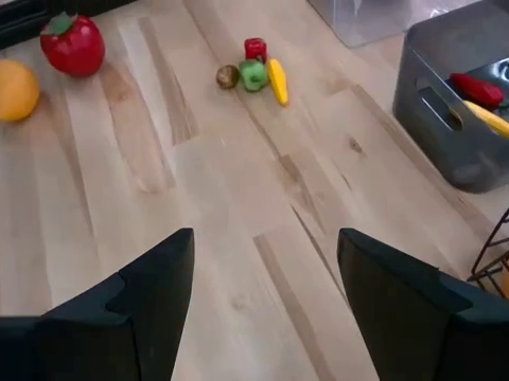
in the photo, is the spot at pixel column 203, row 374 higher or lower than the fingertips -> lower
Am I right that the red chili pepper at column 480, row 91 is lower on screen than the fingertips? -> no
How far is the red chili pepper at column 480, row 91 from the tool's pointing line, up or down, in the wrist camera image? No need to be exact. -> 28 mm up
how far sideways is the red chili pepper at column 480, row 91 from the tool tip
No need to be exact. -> 218 mm to the right
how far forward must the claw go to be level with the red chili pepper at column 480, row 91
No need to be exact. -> ~243 mm
